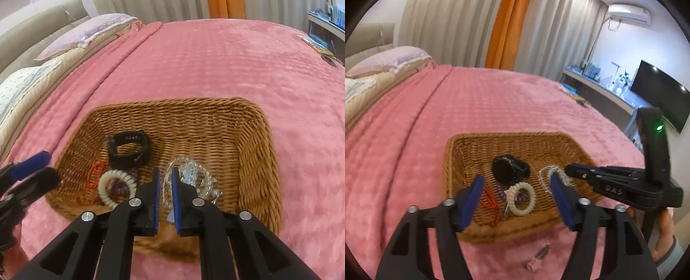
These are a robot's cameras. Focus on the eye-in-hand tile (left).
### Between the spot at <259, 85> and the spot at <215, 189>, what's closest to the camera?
the spot at <215, 189>

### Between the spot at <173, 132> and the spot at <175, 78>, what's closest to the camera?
the spot at <173, 132>

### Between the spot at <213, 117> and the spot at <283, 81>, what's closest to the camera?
the spot at <213, 117>

